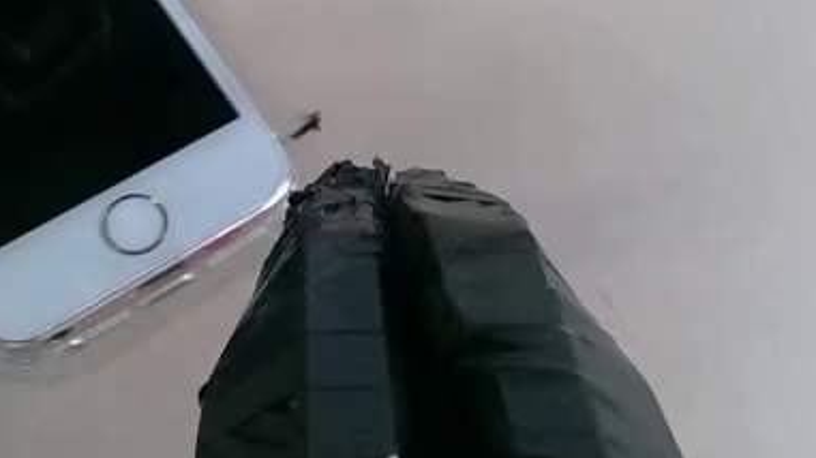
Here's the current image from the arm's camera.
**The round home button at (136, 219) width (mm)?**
roughly 11mm

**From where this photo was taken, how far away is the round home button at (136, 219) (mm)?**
The depth is 144mm.

